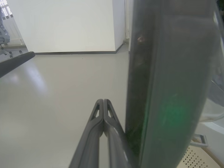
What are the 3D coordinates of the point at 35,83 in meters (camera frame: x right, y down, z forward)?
(-0.804, -0.003, 1.110)

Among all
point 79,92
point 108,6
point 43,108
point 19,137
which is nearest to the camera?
point 19,137

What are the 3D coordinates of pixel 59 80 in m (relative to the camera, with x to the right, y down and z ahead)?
(-0.552, -0.040, 1.150)

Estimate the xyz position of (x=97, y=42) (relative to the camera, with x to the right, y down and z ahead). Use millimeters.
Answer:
(-221, -627, 1692)

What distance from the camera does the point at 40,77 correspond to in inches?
48.15

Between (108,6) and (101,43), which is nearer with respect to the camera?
(108,6)

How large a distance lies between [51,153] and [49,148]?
0.104 ft

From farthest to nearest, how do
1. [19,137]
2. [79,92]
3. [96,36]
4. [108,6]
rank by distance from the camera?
[96,36] > [108,6] > [79,92] > [19,137]

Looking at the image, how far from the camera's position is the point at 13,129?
61.5cm

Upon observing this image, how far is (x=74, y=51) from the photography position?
1.89 metres

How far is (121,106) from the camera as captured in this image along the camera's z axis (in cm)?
77.6

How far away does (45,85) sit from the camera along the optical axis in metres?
1.06

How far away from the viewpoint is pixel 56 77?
122.3cm

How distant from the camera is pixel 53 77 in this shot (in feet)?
3.95

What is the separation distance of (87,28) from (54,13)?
1.992 ft

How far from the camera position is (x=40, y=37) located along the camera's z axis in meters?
1.88

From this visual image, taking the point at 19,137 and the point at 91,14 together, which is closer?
the point at 19,137

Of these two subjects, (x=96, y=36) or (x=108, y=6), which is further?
(x=96, y=36)

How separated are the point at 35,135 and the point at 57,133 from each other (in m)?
0.13

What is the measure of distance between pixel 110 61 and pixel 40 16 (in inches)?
53.67

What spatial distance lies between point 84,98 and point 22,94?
0.60m

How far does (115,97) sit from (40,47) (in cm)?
194.8

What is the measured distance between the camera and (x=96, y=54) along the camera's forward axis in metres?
1.86
